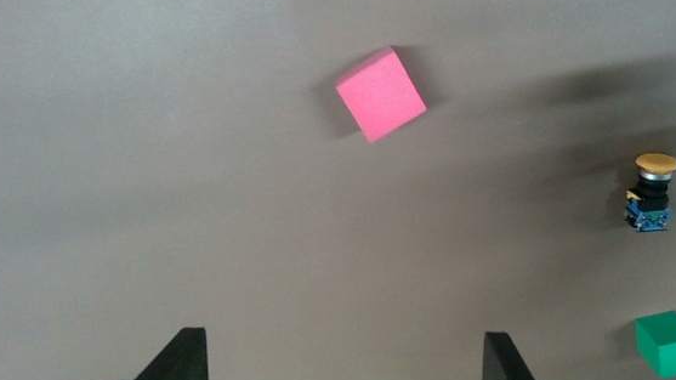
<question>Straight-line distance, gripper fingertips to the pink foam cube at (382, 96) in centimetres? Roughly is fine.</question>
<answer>My estimate: 28cm.</answer>
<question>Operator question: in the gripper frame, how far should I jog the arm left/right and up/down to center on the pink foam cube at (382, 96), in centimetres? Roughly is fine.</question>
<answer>Move 2cm to the right and 11cm up.</answer>
